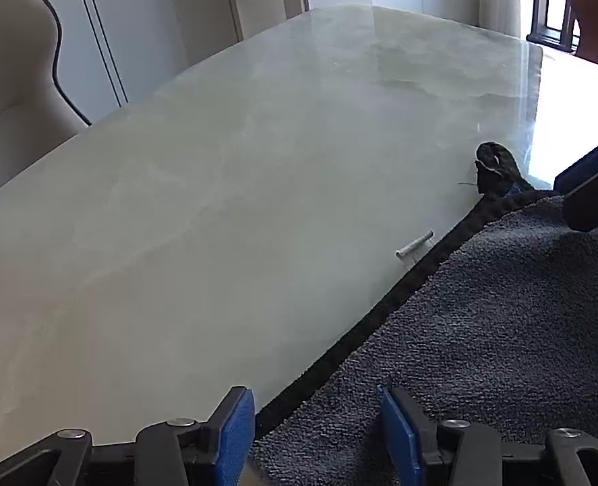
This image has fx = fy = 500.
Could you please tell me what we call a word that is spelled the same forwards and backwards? A word that is spelled the same forwards and backwards is called a palindrome.
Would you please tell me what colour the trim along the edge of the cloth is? The trim along the edge of the cloth is black.
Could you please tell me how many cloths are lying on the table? There is one cloth on the table.
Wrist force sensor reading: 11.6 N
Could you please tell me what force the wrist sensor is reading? The wrist force sensor is reading 11.6 N.
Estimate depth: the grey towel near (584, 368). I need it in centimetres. Approximately 14.8 cm.
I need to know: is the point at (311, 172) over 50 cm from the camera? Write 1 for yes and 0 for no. 0
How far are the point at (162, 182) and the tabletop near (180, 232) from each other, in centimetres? I get 5.0 cm.
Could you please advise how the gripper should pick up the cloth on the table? Pinch its edge gently.
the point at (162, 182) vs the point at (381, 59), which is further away The point at (381, 59) is further.
